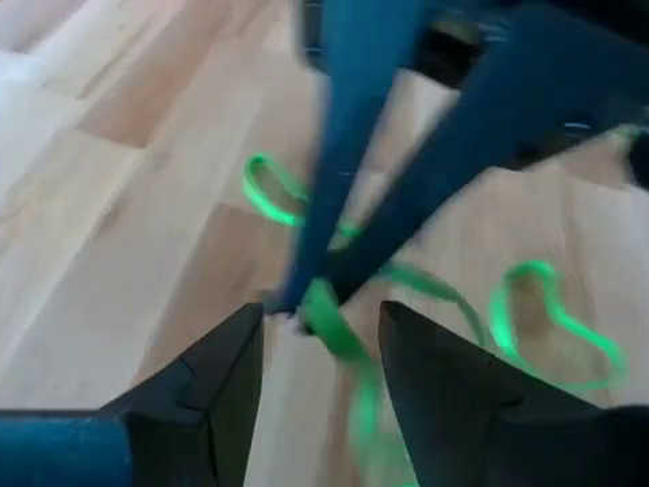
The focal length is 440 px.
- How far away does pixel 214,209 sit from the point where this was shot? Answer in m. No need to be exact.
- Roughly 0.20 metres.
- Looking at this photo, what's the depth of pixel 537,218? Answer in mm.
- Roughly 242 millimetres.
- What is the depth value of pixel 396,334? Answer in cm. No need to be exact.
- Roughly 9 centimetres.
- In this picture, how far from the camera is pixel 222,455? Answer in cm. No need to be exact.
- Its depth is about 6 centimetres.
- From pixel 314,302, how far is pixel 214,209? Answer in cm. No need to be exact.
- Estimated: 12 centimetres.
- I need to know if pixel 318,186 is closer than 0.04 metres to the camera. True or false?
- false
